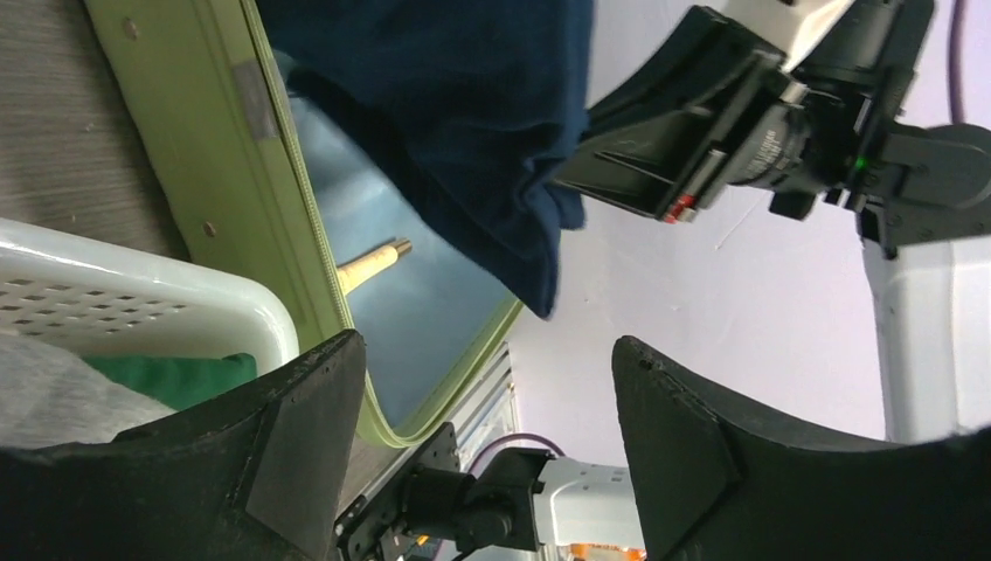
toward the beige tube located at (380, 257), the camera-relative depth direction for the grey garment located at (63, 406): farther
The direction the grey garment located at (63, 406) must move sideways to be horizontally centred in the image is right.
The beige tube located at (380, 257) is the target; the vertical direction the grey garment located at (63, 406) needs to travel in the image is up.
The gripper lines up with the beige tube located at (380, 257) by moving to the left.
